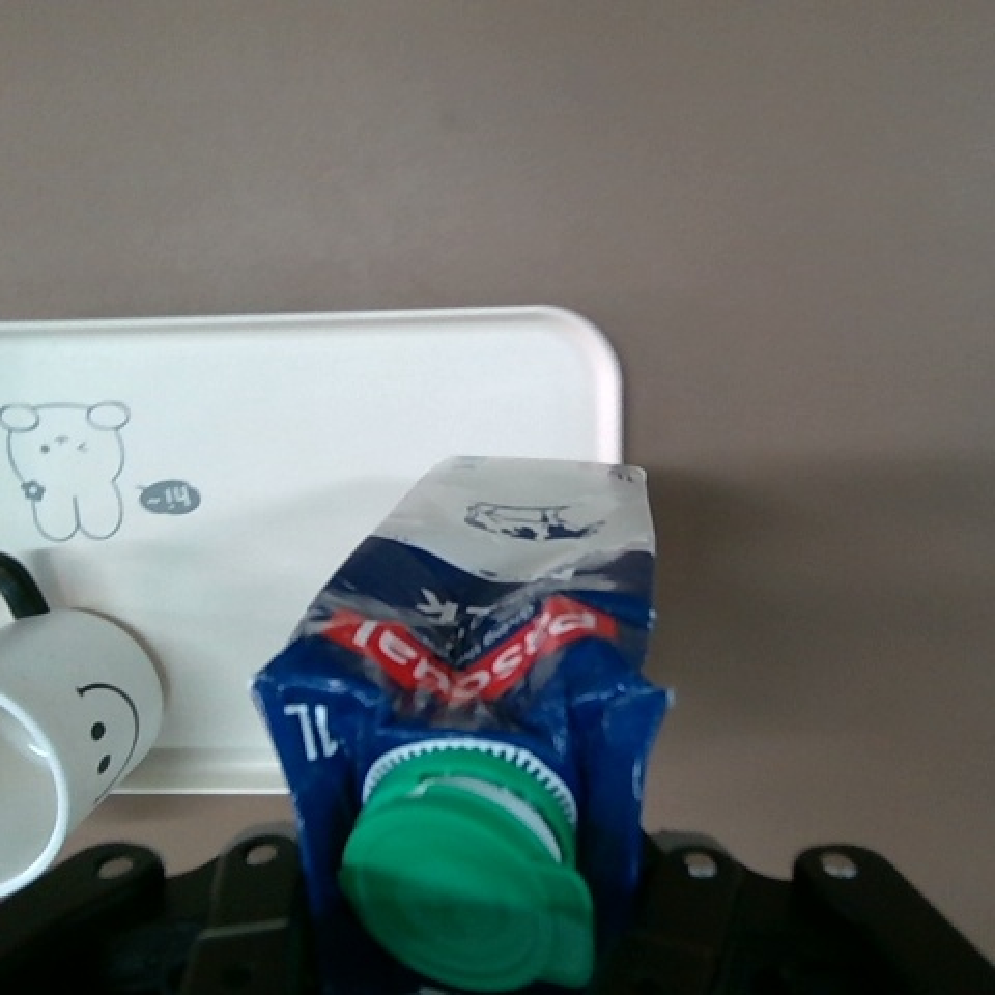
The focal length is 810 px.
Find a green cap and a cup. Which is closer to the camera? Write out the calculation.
Green cap: pixel (459, 875), depth ≈ 10.9 cm
Cup: pixel (3, 734), depth ≈ 36.1 cm
Compare the depths: 10.9 < 36.1
Closer to the camera: green cap
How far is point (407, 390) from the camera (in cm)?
34.8
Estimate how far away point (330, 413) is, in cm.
35.2
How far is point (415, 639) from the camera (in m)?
0.140
